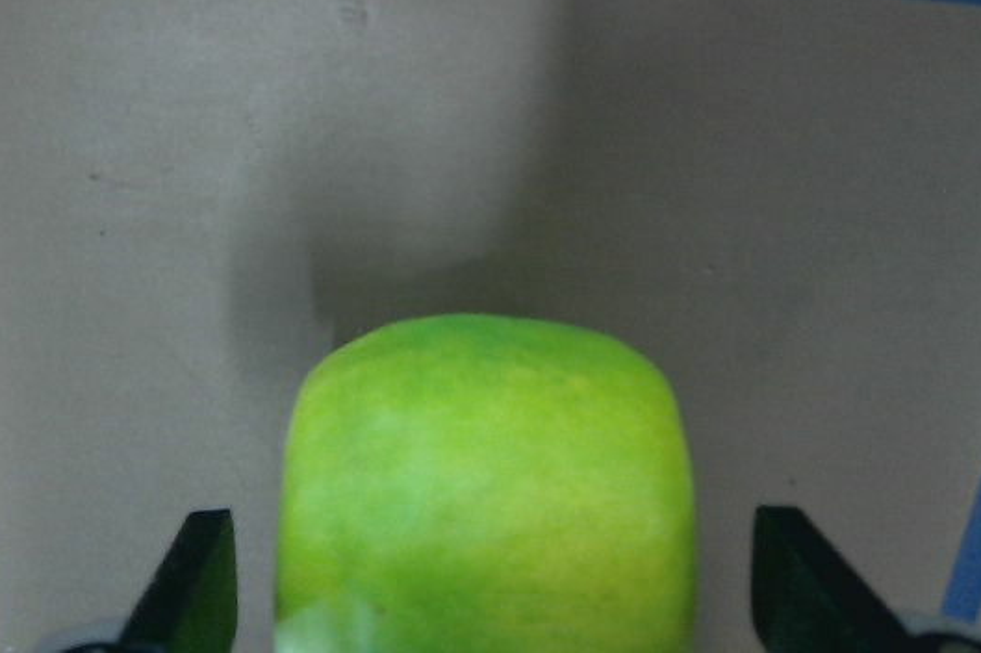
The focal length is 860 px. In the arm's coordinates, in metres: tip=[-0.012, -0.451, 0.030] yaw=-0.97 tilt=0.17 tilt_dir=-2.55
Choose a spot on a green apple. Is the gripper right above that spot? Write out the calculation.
Green apple: pixel (492, 477)
Where the gripper would land: (487, 429)
Gap right in the image ≈ -0.003 m
Gap up in the image ≈ 0.027 m, after correcting for the viewing angle (in raw pixels, the point is below the landing spot)
Image right, in the arm's axes = (cos(yaw), sin(yaw)) = (cos(-0.97), sin(-0.97)) = (0.565, -0.825)
Image up, in the arm's axes = (-sin(yaw), cos(yaw)) = (0.825, 0.565)
Move = gap right × image right + gap up × image up = -0.003 × (0.565, -0.825) + 0.027 × (0.825, 0.565) = (0.021, 0.018) m
Target = tip + move = (-0.012, -0.451) + (0.021, 0.018) = (0.009, -0.433) m
Length of the move = √(0.021² + 0.018²) = 0.028 m
Lined up (within 0.02 m)? 0.028 ≥ 0.02, so no
